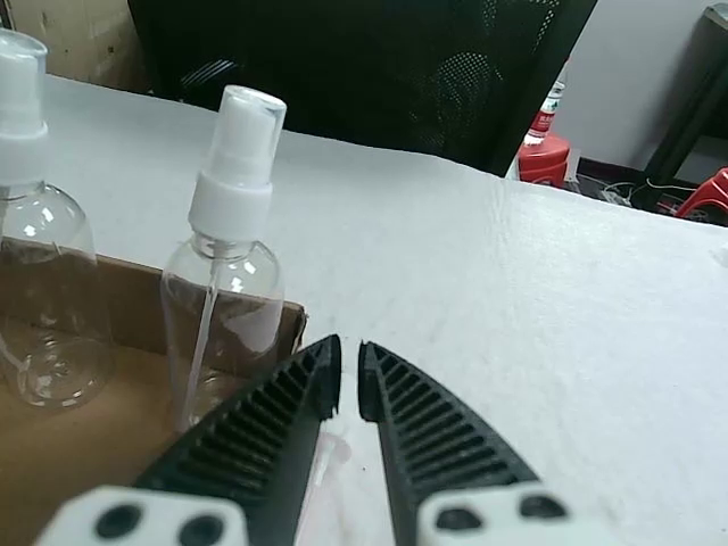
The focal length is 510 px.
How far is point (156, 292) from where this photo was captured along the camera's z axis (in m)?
0.223

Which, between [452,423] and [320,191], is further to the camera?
[320,191]

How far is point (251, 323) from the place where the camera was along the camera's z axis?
16.9cm

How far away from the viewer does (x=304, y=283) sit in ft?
1.004

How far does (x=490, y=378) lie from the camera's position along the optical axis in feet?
0.913

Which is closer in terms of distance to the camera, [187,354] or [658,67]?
[187,354]

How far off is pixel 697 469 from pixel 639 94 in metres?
1.891

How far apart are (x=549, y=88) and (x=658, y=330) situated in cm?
26.0

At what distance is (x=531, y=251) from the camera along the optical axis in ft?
1.227

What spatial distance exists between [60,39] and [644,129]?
6.057ft

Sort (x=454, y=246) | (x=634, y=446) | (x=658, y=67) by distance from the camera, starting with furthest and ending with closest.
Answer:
1. (x=658, y=67)
2. (x=454, y=246)
3. (x=634, y=446)

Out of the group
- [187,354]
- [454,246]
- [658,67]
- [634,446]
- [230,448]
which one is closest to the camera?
[230,448]

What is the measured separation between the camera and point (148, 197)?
342 mm

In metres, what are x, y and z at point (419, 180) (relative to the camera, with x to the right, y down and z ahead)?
(0.036, -0.076, 0.419)

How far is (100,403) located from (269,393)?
5.89 inches

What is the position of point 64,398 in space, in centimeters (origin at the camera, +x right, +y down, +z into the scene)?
(-13.2, 5.3, 21.8)

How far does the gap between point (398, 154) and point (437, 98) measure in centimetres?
12.0

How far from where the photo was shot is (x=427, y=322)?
11.86 inches

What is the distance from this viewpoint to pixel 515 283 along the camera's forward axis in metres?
0.343

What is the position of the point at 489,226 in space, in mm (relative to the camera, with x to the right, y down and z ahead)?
(87, -35, 387)

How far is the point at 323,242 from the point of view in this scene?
338 mm

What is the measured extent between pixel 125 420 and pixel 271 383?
0.458ft

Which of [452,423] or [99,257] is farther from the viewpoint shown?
[99,257]
